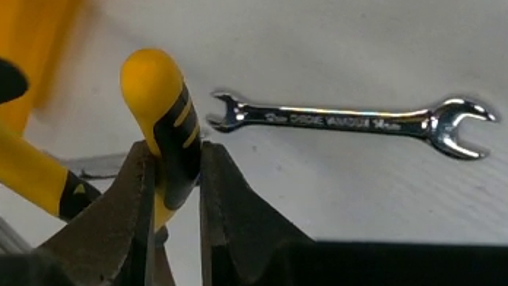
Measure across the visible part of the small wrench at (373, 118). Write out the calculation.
Real span ≈ 12.0 cm
Opposite edges: (224, 101), (458, 128)
Apparent span = √((458 − 224)² + (128 − 101)²) = 236 px
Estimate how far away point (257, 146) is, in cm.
31.7
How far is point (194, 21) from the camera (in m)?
0.34
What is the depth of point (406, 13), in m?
0.27
